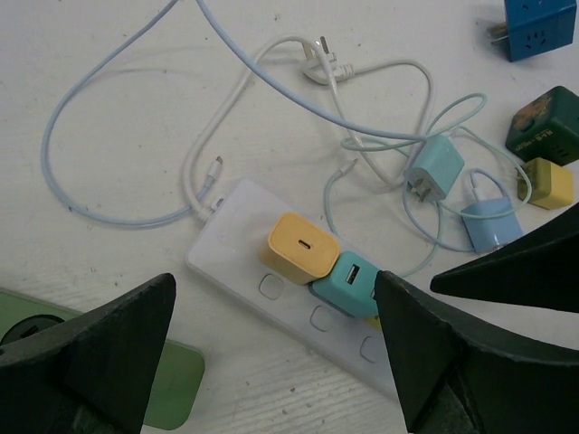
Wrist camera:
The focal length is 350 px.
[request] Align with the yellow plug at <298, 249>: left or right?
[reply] Right
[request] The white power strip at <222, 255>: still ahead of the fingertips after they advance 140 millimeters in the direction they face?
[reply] No
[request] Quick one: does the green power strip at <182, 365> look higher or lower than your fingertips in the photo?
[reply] Lower
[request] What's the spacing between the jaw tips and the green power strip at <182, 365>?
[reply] 109 millimeters
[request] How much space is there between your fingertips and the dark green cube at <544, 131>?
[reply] 332 millimeters
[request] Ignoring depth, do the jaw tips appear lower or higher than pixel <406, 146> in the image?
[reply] Lower
